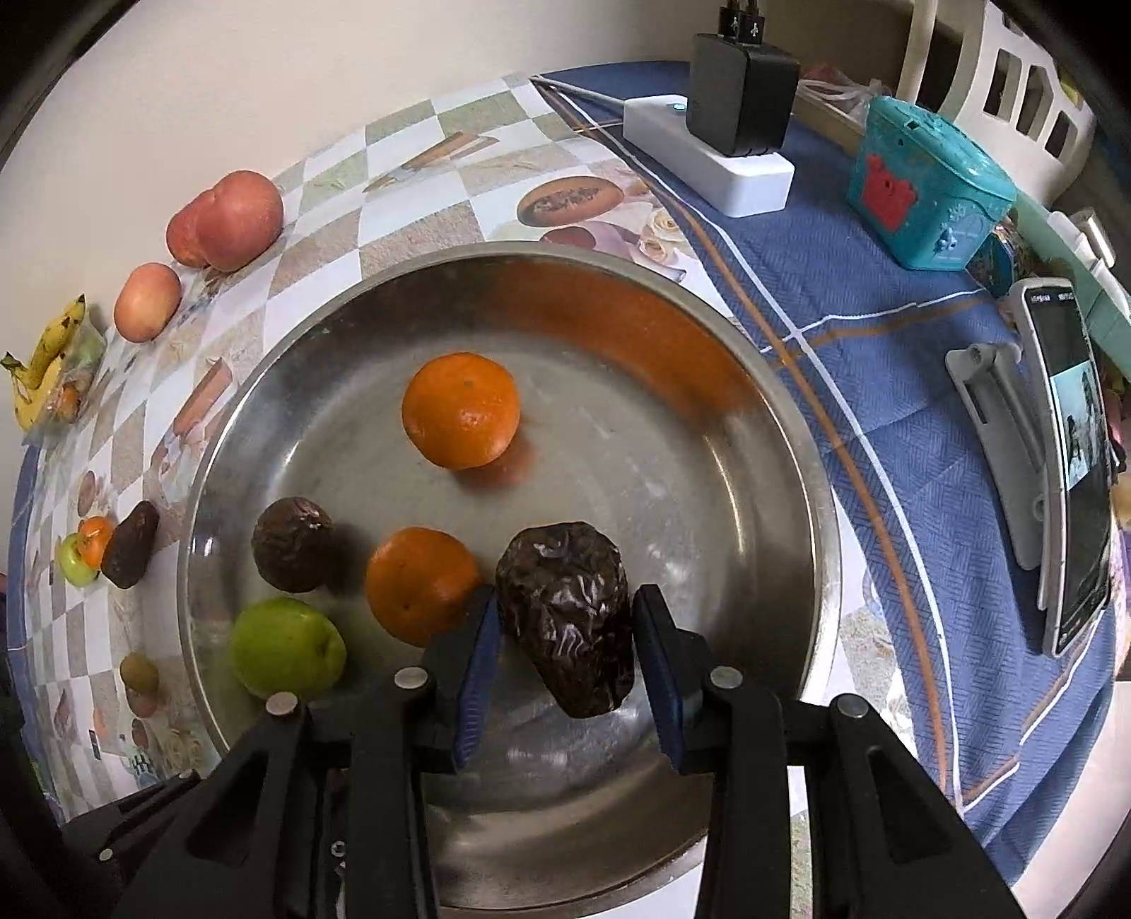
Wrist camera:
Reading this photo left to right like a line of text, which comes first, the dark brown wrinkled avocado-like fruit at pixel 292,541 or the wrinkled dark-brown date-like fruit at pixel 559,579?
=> The dark brown wrinkled avocado-like fruit
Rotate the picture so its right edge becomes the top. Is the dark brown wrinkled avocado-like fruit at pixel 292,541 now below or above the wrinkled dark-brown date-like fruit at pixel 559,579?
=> Below
